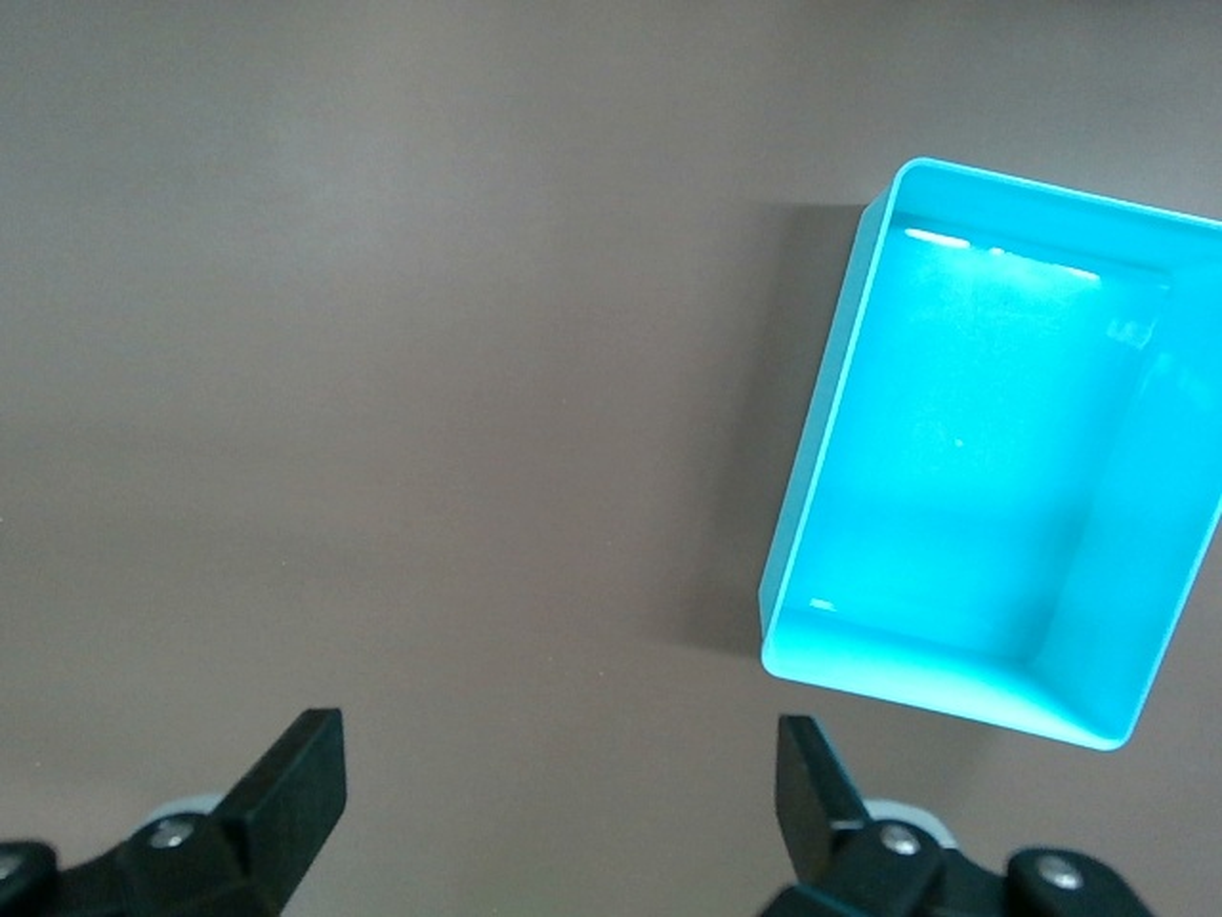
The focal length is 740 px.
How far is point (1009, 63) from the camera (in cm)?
48.7
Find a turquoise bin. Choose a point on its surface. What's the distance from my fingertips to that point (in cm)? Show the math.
Where the fingertips would meet: at (566, 730), depth ≈ 16.4 cm
Turquoise bin: at (999, 514), depth ≈ 54.6 cm
Ahead = object depth - fingertip depth = 54.6 - 16.4 = 38.2 cm
Right of the fingertips ≈ 29.6 cm
Down from the fingertips ≈ -2.0 cm
Distance = √(ahead² + right² + down²) = √(38.2² + 29.6² + (-2.0)²) = 48.4 cm
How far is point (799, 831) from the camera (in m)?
0.128
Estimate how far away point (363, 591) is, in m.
0.586
